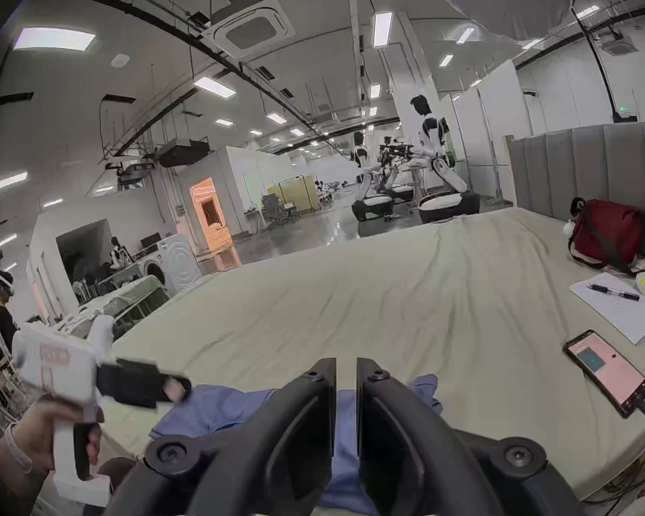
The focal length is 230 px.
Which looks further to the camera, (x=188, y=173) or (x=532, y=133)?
(x=188, y=173)

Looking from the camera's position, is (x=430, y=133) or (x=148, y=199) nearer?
(x=430, y=133)

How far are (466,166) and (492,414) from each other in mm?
4438

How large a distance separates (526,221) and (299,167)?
26.176ft

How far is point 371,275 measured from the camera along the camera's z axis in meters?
0.706

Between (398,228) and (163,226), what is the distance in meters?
7.770

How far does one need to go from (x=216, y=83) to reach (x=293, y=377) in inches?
198.19

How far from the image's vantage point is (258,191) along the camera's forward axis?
25.775ft

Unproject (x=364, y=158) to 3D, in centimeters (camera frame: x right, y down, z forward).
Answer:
(66.5, -165.4, 360.8)

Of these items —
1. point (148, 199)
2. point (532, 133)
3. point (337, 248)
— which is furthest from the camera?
point (148, 199)

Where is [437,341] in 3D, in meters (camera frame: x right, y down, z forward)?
(0.194, 0.144, 0.350)

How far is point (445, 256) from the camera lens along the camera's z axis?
0.655 metres

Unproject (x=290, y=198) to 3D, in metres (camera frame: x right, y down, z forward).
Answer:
(-1.122, -2.034, 7.886)

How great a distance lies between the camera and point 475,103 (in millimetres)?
2426

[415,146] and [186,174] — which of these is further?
[186,174]

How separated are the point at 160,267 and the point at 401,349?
3053 mm

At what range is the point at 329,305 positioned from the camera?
0.606 metres

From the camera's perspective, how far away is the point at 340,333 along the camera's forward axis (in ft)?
1.540

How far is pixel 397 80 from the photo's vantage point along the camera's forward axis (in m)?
4.637

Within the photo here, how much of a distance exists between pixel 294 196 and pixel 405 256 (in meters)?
7.499

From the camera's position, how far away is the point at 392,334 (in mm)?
410

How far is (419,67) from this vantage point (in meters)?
4.307

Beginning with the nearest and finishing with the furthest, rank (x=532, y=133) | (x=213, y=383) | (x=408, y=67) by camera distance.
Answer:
(x=213, y=383) < (x=532, y=133) < (x=408, y=67)
